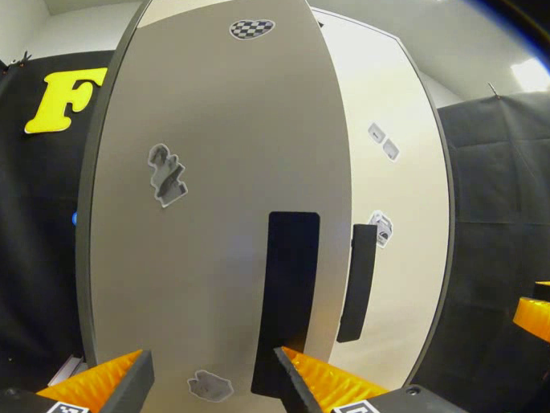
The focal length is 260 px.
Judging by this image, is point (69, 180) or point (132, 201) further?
point (69, 180)

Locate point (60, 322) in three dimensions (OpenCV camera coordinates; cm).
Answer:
(-66.0, 41.5, 52.0)

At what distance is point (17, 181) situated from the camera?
50.4 cm

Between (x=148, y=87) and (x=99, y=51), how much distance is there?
0.873 meters

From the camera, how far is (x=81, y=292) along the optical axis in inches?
8.30

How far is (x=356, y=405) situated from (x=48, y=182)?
0.891 metres

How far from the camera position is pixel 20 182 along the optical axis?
51.0 centimetres

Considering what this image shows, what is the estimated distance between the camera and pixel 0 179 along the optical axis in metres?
0.468

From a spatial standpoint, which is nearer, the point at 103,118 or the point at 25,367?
the point at 103,118

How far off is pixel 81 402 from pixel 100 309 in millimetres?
193

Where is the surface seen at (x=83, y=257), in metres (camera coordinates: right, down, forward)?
(-0.204, 0.060, 0.216)

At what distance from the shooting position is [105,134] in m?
0.233

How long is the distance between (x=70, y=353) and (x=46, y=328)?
13.0 centimetres

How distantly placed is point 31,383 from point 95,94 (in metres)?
1.273

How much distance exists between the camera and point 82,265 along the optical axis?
8.45 inches

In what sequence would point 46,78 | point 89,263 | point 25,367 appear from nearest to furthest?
point 89,263 < point 25,367 < point 46,78

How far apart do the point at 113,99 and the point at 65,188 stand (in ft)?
1.850

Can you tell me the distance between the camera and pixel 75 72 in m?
0.615

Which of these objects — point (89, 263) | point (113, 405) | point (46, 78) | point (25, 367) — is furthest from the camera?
point (46, 78)

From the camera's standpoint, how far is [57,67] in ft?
1.914

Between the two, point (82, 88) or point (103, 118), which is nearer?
point (103, 118)

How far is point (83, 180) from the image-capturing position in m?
0.228

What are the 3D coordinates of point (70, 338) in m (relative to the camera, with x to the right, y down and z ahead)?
(-0.638, 0.485, 0.525)
